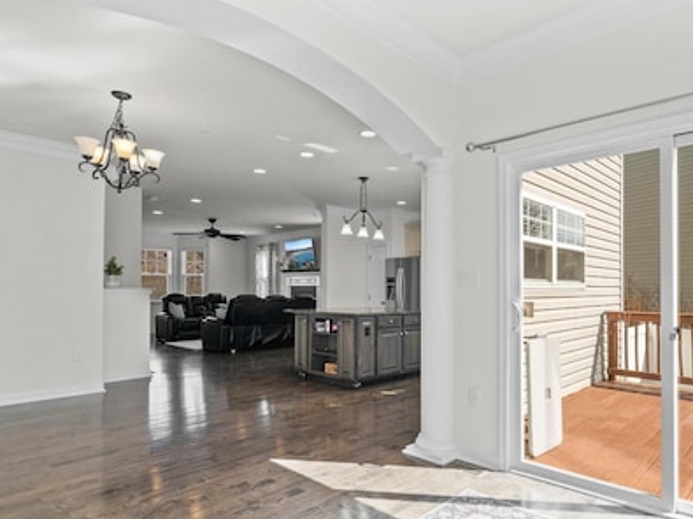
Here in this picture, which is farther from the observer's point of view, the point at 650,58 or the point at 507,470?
the point at 507,470

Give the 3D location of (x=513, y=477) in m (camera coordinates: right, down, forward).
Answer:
(1.05, 1.37, 2.96)

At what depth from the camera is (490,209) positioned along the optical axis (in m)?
3.23

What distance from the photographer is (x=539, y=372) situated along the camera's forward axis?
3175 millimetres

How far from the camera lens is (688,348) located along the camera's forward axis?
94.5 inches

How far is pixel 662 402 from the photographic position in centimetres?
242

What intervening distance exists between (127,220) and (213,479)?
539cm

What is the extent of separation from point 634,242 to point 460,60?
1688mm

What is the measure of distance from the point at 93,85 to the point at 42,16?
1031 mm

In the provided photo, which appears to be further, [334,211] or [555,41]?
[334,211]

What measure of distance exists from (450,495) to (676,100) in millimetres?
2457

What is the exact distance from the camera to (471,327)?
10.9 ft

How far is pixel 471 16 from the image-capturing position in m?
2.90

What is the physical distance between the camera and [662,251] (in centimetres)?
248

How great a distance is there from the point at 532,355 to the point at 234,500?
2020 millimetres

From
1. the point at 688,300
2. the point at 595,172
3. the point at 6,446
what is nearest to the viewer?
the point at 688,300

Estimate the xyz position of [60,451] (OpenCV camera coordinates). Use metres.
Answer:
(-2.03, 1.41, 3.93)

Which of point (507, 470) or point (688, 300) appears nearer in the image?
point (688, 300)

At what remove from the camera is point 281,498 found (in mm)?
2832

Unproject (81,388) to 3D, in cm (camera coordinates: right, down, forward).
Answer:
(-288, 146, 604)

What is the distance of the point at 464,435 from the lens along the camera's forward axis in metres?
3.33

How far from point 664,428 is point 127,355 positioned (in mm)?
6341

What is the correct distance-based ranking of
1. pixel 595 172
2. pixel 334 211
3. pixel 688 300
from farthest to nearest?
pixel 334 211 > pixel 595 172 > pixel 688 300
